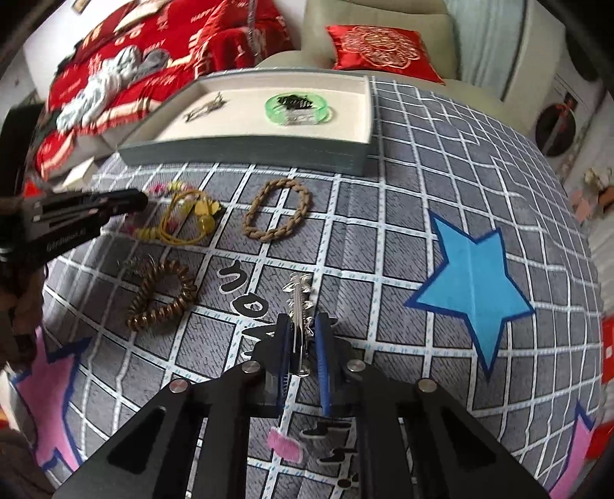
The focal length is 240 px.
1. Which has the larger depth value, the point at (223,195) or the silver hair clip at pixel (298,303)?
The point at (223,195)
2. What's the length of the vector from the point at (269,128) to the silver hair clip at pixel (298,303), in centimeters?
19.8 centimeters
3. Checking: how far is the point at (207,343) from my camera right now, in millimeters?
132 millimeters
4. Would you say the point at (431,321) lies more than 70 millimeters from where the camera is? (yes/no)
Yes
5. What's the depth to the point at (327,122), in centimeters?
23.2 centimeters
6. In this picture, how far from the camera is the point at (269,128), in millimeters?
229 millimeters
